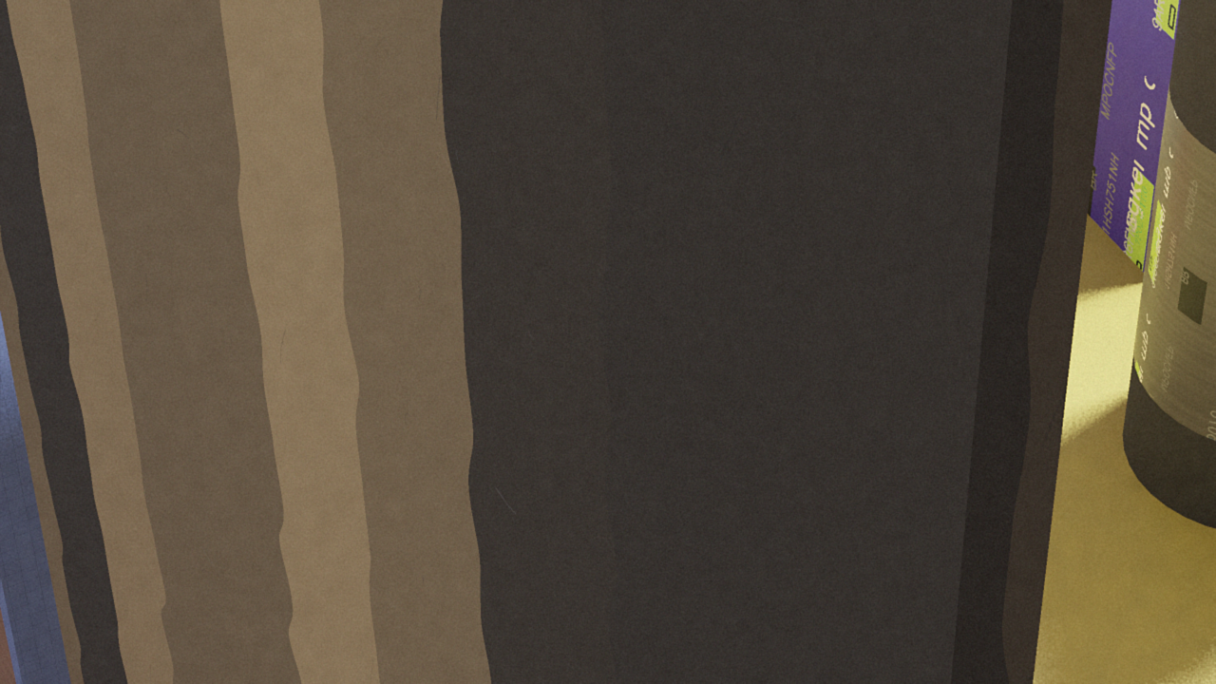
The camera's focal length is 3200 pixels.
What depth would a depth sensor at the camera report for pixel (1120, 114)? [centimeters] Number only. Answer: 116.3
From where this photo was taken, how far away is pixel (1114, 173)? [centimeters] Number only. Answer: 118.1
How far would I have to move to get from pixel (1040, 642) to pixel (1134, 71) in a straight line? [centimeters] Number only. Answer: 22.1
